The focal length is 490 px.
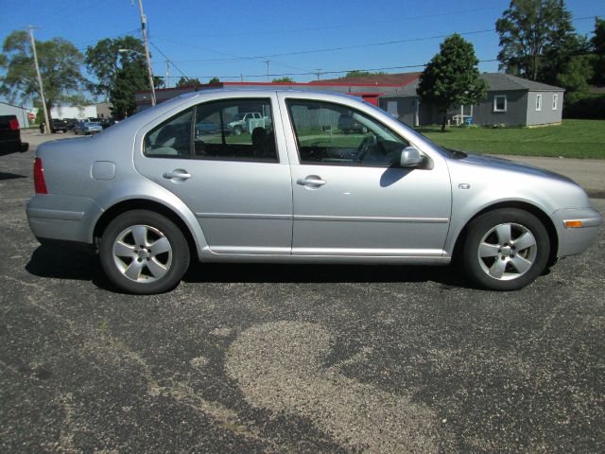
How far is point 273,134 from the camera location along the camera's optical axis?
4.07 m

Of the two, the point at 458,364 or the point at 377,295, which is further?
the point at 377,295

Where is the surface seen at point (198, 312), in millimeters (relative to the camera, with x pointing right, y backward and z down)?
(-815, -3848, 667)

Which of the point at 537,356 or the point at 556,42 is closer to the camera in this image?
the point at 537,356

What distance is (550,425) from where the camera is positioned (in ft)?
8.16

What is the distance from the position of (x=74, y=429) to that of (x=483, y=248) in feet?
10.6

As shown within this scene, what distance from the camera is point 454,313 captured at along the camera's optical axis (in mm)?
3816

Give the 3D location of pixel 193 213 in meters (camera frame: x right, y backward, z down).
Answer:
(-0.90, -4.05, -0.11)

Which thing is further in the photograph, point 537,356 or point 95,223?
point 95,223

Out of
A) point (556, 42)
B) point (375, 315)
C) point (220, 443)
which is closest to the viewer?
point (220, 443)

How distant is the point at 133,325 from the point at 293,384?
1409mm

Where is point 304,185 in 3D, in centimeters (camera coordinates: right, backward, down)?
(2, -397, -33)

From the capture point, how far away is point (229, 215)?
4.04m

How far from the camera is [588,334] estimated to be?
3453 millimetres

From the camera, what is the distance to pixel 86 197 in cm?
405

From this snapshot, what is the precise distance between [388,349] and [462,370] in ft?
1.57

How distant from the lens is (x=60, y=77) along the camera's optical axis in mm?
79438

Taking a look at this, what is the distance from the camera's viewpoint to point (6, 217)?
7332 mm

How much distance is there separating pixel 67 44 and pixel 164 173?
8843cm

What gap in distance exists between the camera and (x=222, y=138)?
4.20 meters

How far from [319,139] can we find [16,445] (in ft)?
9.57

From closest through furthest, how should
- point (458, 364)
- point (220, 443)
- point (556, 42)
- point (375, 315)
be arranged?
point (220, 443) < point (458, 364) < point (375, 315) < point (556, 42)

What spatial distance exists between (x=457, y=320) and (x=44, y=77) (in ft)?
291
